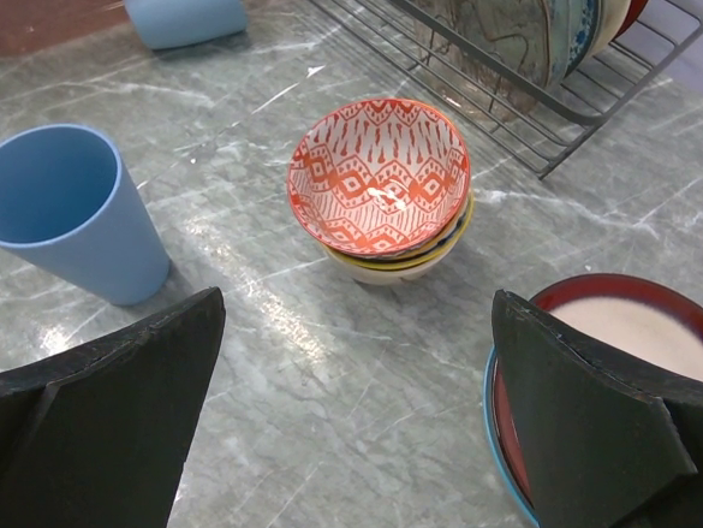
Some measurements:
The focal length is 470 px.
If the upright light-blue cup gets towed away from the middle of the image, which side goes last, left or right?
Right.

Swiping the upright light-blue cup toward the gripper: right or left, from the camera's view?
Right.

